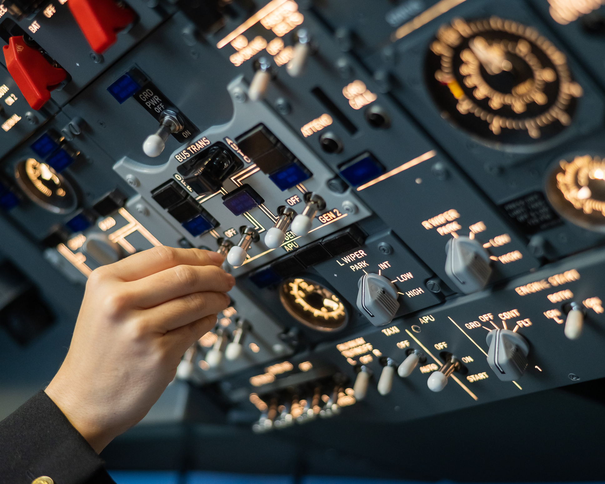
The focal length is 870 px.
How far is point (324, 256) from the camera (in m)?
0.554
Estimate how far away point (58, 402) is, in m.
0.520
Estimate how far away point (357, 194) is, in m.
0.518
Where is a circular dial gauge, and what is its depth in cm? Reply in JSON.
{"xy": [501, 81], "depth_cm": 44.1}
